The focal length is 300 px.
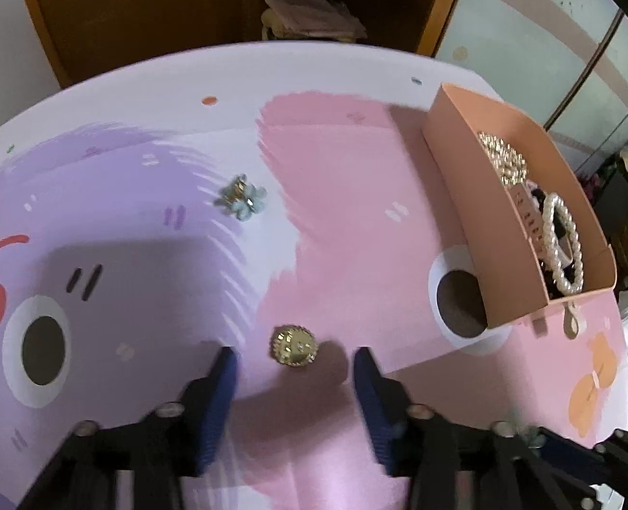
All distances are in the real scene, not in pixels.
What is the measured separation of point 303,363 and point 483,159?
0.153 m

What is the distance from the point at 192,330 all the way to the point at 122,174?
0.119 meters

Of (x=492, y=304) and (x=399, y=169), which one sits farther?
(x=399, y=169)

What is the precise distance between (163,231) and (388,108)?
0.200 meters

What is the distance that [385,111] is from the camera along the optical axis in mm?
223

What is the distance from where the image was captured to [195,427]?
2.63 inches

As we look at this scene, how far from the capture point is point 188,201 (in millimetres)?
158

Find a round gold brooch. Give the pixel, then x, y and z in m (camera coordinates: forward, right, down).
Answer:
(292, 345), at (0.130, -0.009, 0.041)

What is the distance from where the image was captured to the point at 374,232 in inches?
6.51

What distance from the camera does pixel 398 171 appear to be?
19.1 centimetres

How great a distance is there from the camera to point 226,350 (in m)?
0.111

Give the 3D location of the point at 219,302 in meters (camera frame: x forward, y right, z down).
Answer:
(0.135, -0.045, 0.022)

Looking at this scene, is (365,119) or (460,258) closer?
(460,258)

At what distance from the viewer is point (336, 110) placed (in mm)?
214

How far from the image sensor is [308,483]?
0.338 ft

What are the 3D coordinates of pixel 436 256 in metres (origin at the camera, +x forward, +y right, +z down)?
(0.165, 0.073, 0.000)

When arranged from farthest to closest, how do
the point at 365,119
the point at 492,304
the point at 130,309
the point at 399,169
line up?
the point at 365,119 > the point at 399,169 > the point at 492,304 > the point at 130,309

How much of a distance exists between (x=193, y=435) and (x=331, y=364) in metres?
0.077
